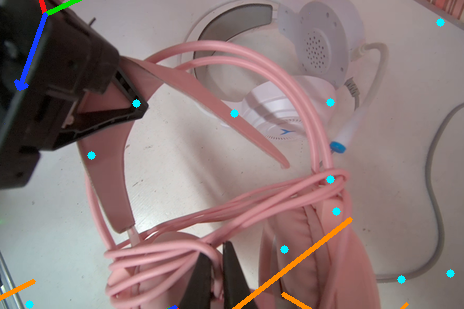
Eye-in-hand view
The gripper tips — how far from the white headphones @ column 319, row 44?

My estimate: 0.229 m.

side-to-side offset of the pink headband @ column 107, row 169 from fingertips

Roughly 0.085 m to the left.

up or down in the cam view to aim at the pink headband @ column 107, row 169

Direction: up.

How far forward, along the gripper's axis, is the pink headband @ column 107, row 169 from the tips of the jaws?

The pink headband @ column 107, row 169 is 0.057 m ahead.

